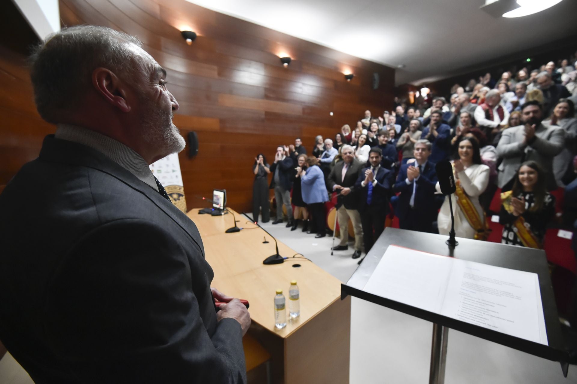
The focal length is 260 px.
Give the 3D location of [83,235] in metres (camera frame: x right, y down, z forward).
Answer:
(-0.36, 0.08, 0.46)

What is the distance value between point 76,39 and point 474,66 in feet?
35.9

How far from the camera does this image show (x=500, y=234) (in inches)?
97.7

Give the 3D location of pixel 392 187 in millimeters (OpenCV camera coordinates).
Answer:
(1296, -62, 3256)

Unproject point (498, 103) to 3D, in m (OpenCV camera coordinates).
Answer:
(3.59, -1.52, 4.48)

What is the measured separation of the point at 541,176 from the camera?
6.95 feet

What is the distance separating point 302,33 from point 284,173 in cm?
380

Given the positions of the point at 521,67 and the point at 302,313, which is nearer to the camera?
the point at 302,313

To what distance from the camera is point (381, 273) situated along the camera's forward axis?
0.97m

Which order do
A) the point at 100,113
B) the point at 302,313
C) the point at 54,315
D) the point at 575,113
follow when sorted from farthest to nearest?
the point at 575,113
the point at 302,313
the point at 100,113
the point at 54,315

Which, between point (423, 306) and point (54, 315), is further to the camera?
point (423, 306)

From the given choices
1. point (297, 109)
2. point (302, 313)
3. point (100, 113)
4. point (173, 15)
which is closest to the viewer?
point (100, 113)

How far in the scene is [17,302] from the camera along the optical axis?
52cm

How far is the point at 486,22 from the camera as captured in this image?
19.7ft

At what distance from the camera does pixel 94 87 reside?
61cm

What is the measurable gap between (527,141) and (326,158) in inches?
130

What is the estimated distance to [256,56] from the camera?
6051mm

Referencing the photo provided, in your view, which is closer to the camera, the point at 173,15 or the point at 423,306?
the point at 423,306

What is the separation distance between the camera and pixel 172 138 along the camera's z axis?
78cm

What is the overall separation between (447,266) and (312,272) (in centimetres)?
96

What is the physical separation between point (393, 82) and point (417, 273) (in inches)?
371

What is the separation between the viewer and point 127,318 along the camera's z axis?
0.47 m

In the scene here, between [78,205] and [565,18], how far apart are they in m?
9.51
